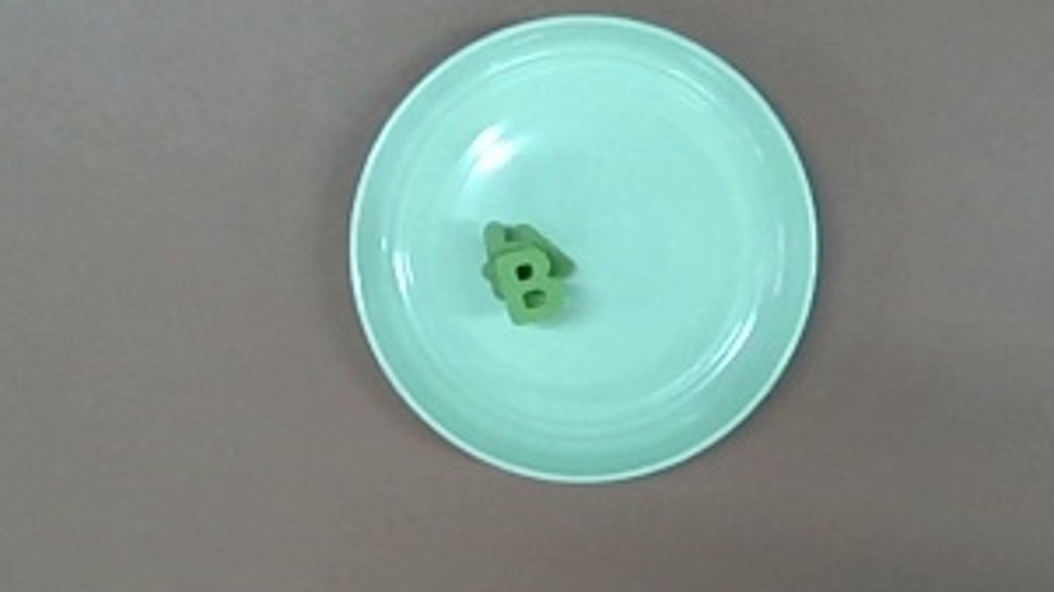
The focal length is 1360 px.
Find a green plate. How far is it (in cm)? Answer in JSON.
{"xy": [611, 134], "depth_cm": 59.7}
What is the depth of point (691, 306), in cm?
60.6
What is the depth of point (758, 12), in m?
0.598
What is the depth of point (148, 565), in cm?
62.0
